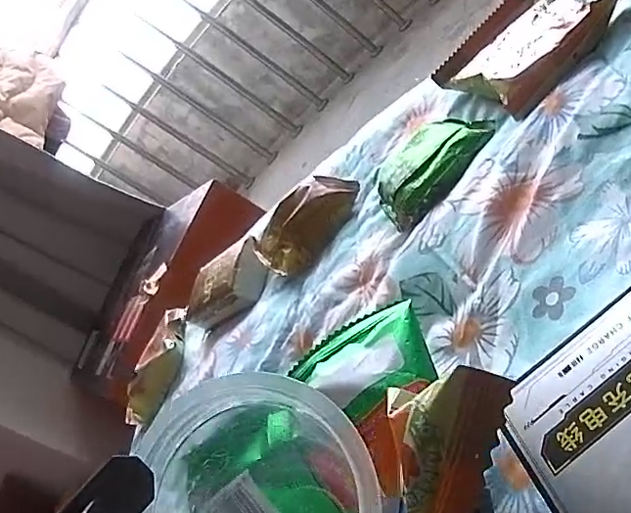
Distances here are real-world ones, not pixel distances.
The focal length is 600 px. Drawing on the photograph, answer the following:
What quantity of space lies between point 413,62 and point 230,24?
2.423ft

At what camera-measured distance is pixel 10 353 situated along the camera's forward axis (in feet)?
4.416

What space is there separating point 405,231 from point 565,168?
10.6cm

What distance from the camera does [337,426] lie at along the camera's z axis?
0.541 feet

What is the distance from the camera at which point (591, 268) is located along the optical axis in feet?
0.657

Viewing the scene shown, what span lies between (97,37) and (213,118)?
59.7 cm

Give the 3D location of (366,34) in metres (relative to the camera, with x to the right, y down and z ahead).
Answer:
(0.164, -0.858, 2.212)

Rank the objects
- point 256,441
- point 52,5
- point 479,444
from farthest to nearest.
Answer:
point 52,5, point 256,441, point 479,444

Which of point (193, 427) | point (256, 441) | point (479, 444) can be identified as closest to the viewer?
point (479, 444)

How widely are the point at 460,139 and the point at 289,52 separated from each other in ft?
6.794

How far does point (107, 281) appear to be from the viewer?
150.8 centimetres

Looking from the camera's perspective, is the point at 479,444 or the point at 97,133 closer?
the point at 479,444

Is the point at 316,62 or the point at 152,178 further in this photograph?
the point at 152,178

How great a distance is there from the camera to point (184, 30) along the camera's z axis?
7.119ft

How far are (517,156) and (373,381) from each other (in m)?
0.128

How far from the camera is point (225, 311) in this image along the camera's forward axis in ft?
1.508

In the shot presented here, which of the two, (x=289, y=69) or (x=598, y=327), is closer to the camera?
(x=598, y=327)

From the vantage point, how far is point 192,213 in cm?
111.7

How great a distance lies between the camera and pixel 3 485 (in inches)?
50.14

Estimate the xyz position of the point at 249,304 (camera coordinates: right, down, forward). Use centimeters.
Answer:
(-4.9, 3.5, 45.0)

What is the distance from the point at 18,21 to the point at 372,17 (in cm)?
135.9

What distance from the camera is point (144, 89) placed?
7.537 feet

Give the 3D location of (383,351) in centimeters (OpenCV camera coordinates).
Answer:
(2.5, 3.5, 21.9)
